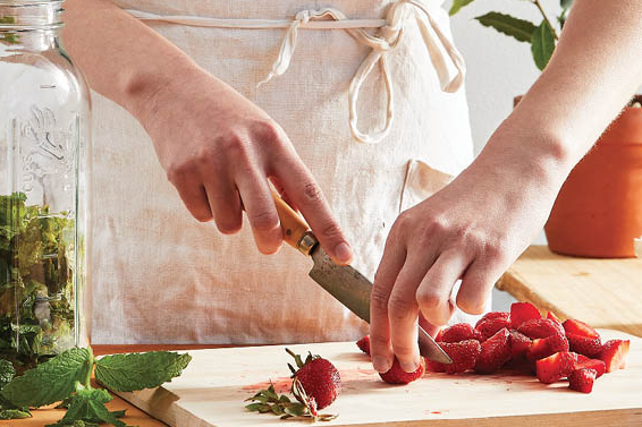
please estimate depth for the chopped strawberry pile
About 119.8 centimetres from the camera.
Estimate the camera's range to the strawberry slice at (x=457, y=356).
Depth: 118.8 centimetres.
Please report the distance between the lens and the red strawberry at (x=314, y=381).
Somewhere near 110.8 centimetres.
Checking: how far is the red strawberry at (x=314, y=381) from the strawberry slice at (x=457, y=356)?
Just about 12.3 centimetres.
